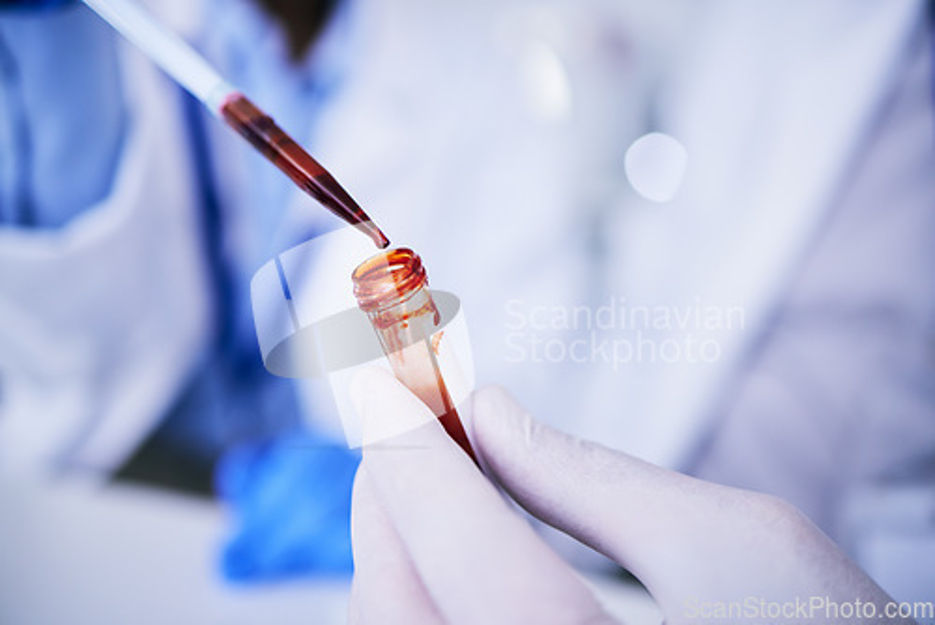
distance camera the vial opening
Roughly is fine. 11 cm
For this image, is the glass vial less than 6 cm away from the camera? no
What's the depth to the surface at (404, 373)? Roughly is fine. 13 cm
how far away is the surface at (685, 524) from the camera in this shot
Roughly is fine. 13 cm
